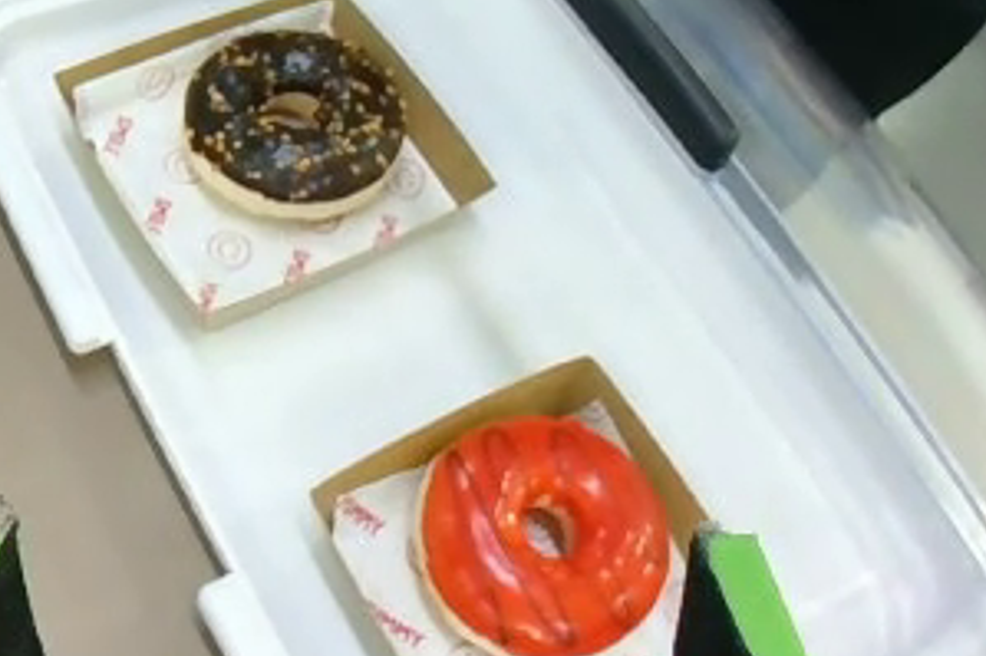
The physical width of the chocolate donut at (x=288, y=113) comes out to 9.0 centimeters.
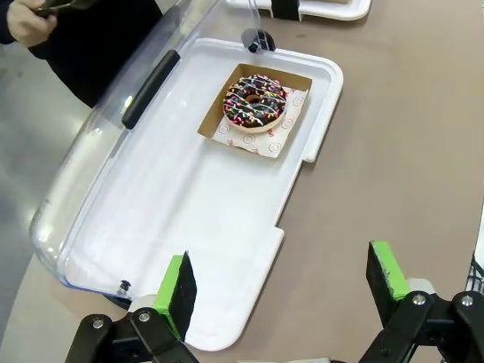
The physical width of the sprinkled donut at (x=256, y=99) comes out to 9.3 centimeters.
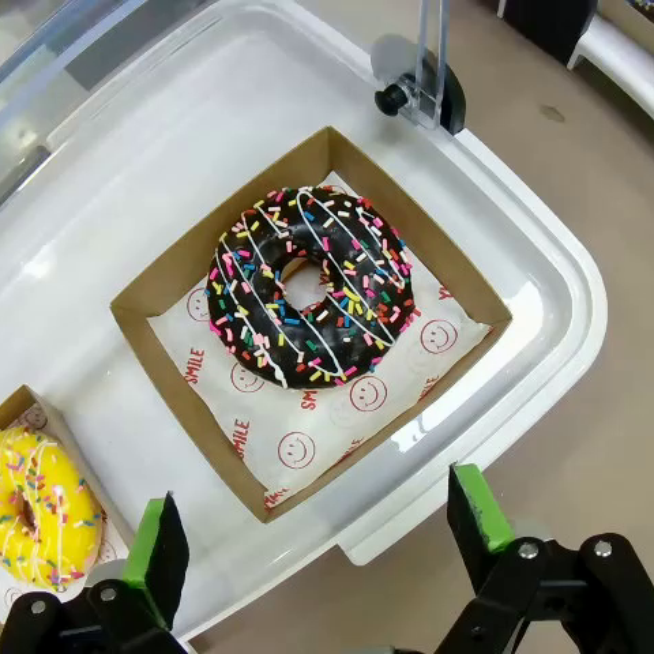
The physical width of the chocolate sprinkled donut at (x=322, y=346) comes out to 8.9 centimeters.
